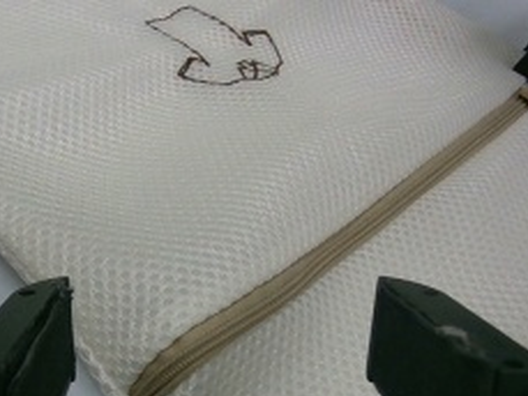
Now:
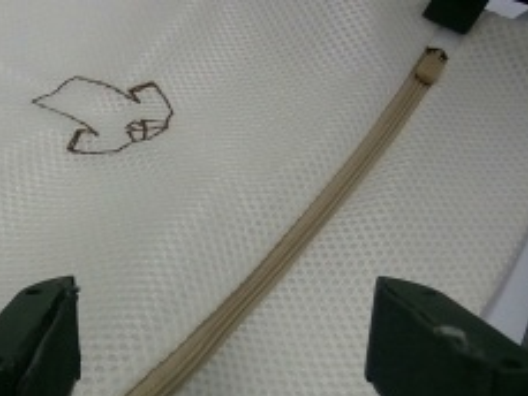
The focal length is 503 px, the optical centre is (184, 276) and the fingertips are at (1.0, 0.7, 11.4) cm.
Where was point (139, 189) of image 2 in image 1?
[247, 125]
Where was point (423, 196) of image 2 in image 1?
[517, 194]
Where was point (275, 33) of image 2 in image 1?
[385, 17]
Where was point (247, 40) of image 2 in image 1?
[358, 15]
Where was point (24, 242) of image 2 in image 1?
[132, 153]
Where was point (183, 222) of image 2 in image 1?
[289, 161]
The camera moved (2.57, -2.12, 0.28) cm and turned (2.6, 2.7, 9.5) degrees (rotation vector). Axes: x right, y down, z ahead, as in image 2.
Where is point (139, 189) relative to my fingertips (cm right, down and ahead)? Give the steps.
Match in image 1: (247, 125)
Lens distortion: small
With the camera's turn undone = (247, 125) rotated by (-2.6, -2.7, -9.5) degrees = (199, 144)
Parallax in x = 199 - 139 = 60 px
Pixels from centre = 199 - 184 = 15 px
Depth = (focal length · move right - pixels from centre · move ahead) / parallax = (503 · 2.57 - 15 · 0.28) / 60 = (1292.71 - 4.2) / 60 = 1288.51 / 60 = 21.5 cm
Right of the camera = (x - centre x) · depth / focal length = (139 - 184) · 21.5 / 503 = -1.9 cm
Down from the camera = (y - centre y) · depth / focal length = (189 - 276) · 21.5 / 503 = -3.7 cm
From the fingertips = (right, down, depth) - fingertips = (-1.9, -3.7, 21.5) - (1.0, 0.7, 11.4) = (-2.9, -4.4, 10.1) cm
If I closed now, would that point be between the fingertips? no
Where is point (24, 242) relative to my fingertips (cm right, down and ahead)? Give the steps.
Match in image 1: (132, 153)
Lens distortion: small
With the camera's turn undone = (132, 153) rotated by (-2.6, -2.7, -9.5) degrees = (91, 188)
Parallax in x = 91 - 24 = 67 px
Pixels from centre = 91 - 184 = -93 px
Depth = (focal length · move right - pixels from centre · move ahead) / parallax = (503 · 2.57 - (-93) · 0.28) / 67 = (1292.71 - (-26.04)) / 67 = 1318.75 / 67 = 19.7 cm
Right of the camera = (x - centre x) · depth / focal length = (24 - 184) · 19.7 / 503 = -6.3 cm
Down from the camera = (y - centre y) · depth / focal length = (242 - 276) · 19.7 / 503 = -1.3 cm
From the fingertips = (right, down, depth) - fingertips = (-6.3, -1.3, 19.7) - (1.0, 0.7, 11.4) = (-7.3, -2.0, 8.3) cm
If I closed now, would that point be between the fingertips? no
